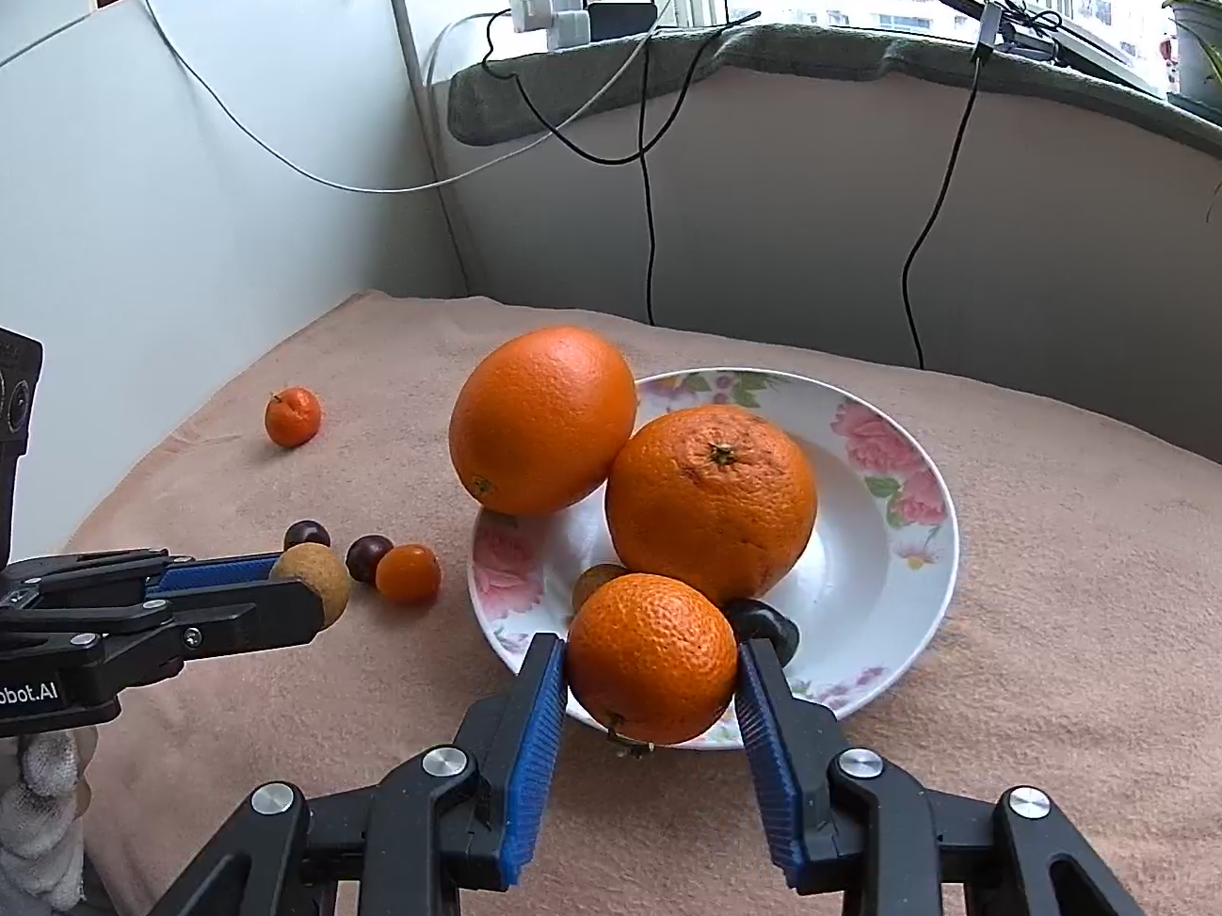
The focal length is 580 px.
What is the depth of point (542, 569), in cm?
21.9
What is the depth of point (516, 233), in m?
0.551
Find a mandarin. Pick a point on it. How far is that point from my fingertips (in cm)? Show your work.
Where the fingertips would meet: pixel (649, 665), depth ≈ 12.9 cm
Mandarin: pixel (651, 654), depth ≈ 10.7 cm
Forward = object depth - fingertip depth = 10.7 - 12.9 = -2.2 cm
Right of the fingertips ≈ 0.0 cm
Down from the fingertips ≈ -0.8 cm
Distance = √(forward² + right² + down²) = √((-2.2)² + 0.0² + (-0.8)²) = 2.3 cm
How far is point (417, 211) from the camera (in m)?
0.545
